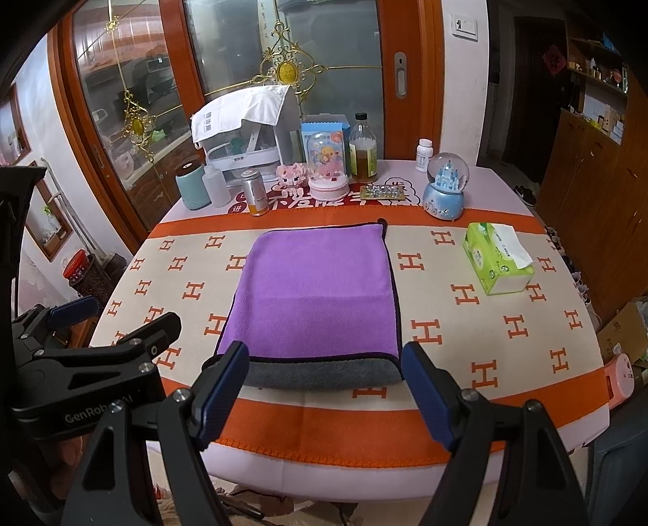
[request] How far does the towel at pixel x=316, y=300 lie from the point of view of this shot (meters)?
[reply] About 0.411 m.
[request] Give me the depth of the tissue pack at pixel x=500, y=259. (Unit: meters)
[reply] About 0.350 m.
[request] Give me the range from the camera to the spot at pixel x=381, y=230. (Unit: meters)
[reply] About 0.497 m.
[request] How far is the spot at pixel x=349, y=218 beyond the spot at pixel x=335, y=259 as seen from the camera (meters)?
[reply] About 0.090 m.
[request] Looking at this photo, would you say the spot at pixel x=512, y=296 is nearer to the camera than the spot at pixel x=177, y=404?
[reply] No.
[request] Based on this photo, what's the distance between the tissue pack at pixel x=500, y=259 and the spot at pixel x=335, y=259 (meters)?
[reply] About 0.305 m.
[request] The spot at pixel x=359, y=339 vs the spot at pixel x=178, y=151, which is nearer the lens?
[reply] The spot at pixel x=359, y=339.
